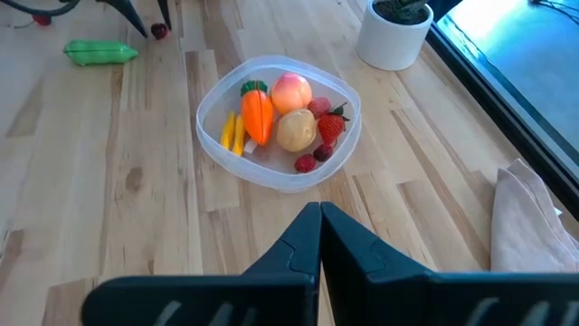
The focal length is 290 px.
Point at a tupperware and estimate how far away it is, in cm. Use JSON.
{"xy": [264, 167], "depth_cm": 35.1}
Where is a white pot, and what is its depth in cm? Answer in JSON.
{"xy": [391, 41], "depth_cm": 45.0}
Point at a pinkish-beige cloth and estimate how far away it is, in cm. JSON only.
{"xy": [534, 245], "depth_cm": 30.7}
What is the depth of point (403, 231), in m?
0.319
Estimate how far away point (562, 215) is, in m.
0.342
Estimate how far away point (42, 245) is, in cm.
28.0
